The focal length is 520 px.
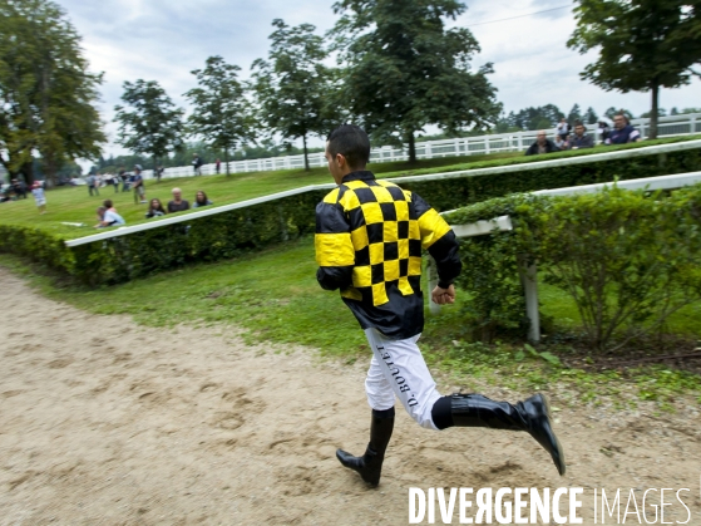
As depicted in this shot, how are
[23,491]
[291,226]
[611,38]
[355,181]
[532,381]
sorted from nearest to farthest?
[355,181] < [23,491] < [532,381] < [291,226] < [611,38]

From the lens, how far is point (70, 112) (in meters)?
37.2

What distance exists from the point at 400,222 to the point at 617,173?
252 inches

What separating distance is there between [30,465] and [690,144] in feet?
27.2

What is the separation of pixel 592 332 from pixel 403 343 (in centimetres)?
245

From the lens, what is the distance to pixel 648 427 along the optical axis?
3.40 metres

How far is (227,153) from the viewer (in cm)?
2875

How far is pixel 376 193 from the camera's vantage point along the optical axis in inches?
109

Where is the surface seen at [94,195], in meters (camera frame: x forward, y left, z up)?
(31.91, 15.56, 4.12)

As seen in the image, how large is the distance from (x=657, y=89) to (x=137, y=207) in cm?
1975

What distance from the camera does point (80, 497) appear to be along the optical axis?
328 centimetres

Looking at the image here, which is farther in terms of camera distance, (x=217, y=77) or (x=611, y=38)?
(x=217, y=77)

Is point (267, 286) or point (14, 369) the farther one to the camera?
point (267, 286)

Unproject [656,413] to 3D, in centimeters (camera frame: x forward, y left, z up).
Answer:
(353, -209, -103)

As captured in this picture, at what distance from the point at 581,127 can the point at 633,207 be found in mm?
9827

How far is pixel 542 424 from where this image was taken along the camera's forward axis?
8.07 feet

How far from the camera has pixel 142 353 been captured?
6.00 metres

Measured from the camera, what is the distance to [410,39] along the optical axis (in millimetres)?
22304

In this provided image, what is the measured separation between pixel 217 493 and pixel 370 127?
21.6m

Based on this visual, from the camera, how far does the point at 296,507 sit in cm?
297

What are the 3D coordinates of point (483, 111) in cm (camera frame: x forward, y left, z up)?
(2246, -576, 658)

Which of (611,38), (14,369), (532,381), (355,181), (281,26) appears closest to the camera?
(355,181)

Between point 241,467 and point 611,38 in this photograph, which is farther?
point 611,38
